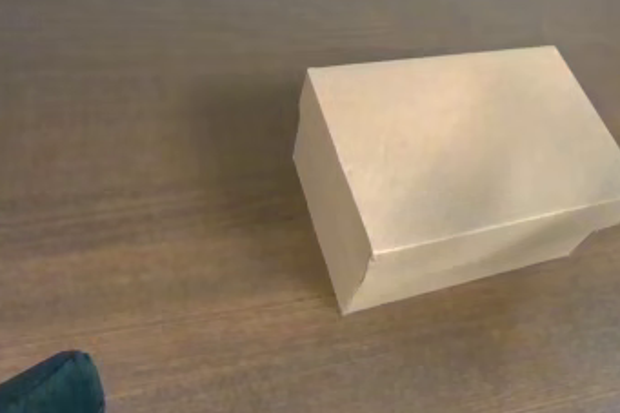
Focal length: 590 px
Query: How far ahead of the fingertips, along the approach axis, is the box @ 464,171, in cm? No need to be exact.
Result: Approx. 25 centimeters.
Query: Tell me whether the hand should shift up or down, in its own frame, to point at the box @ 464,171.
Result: Down.
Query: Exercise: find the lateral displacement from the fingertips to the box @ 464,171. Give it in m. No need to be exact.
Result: Right by 0.04 meters.
